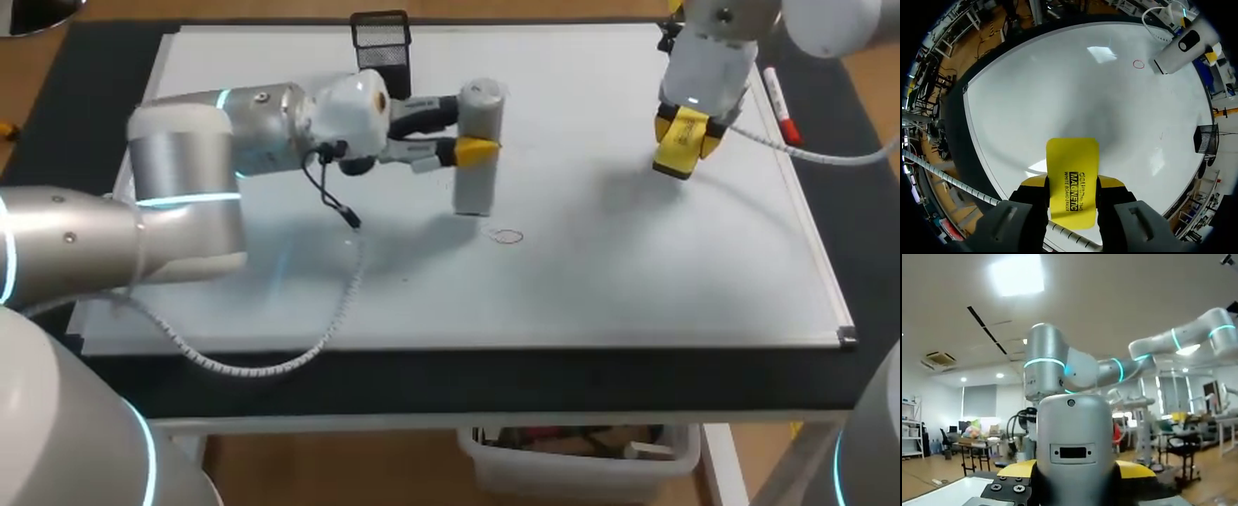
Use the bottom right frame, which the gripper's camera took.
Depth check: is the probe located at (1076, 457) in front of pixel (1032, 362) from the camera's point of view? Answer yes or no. Yes
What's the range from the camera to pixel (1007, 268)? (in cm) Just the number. 140.4
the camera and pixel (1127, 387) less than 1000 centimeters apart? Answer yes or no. Yes
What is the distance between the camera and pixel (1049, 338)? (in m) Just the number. 0.379
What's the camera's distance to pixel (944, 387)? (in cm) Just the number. 429.6
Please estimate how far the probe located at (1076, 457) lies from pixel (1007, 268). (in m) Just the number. 2.001
